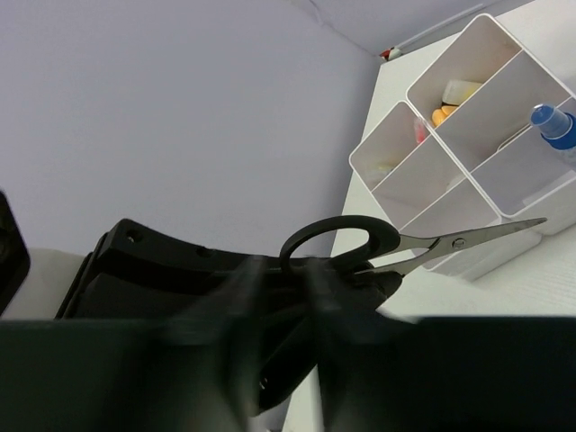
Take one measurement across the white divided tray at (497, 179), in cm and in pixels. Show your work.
Physical size ~ 19.1 cm
Edge pixels: (407, 92), (554, 232)
Size in the image = sqrt((554 - 407)**2 + (232 - 92)**2) = 203 px
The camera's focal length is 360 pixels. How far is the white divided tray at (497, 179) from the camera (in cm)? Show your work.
Distance from the camera = focal length * physical size / size in the image = 360 * 19.1 / 203 = 33.9 cm
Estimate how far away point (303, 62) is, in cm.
61.9
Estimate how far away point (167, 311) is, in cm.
13.7
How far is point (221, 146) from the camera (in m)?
0.57
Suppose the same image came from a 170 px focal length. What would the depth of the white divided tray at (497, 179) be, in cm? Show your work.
Distance from the camera = focal length * physical size / size in the image = 170 * 19.1 / 203 = 16.0 cm
